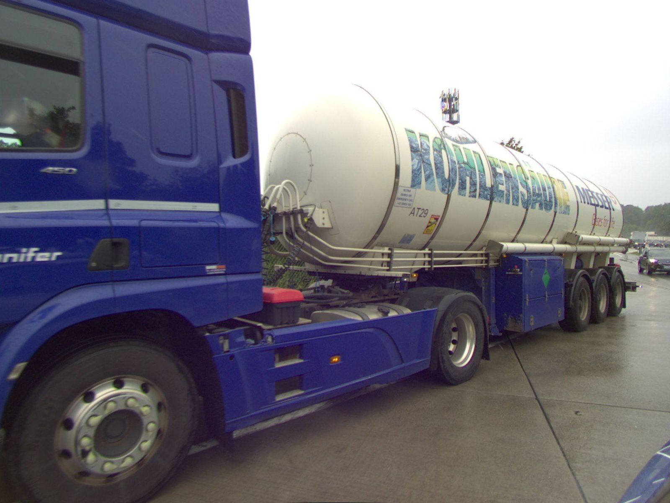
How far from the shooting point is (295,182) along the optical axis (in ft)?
14.8

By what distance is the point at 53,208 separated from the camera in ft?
7.30

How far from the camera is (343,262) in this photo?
4.47m

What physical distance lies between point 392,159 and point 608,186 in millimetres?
8876

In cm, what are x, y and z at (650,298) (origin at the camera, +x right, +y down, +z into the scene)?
(961, 138, 1262)

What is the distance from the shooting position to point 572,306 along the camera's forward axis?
7.36m

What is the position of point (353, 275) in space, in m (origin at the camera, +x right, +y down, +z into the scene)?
(0.22, 0.27, 4.81)

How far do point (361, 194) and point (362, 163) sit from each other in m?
0.30

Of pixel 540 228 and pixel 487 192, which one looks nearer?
pixel 487 192

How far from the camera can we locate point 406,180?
438 centimetres

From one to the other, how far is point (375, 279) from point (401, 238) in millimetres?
598

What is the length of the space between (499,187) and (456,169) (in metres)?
1.12

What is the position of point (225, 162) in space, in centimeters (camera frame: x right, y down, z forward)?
(-75, -59, 287)

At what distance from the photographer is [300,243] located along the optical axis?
3989 millimetres

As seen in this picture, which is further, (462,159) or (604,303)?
(604,303)

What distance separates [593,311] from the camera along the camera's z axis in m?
8.09

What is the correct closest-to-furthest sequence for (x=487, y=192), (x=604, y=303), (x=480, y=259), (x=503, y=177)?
(x=487, y=192) < (x=503, y=177) < (x=480, y=259) < (x=604, y=303)

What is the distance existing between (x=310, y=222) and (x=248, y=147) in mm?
1242

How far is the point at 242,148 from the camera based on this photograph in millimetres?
2930

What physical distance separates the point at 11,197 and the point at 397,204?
3.26 meters

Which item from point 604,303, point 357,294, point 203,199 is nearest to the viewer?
point 203,199

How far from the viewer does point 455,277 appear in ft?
22.9
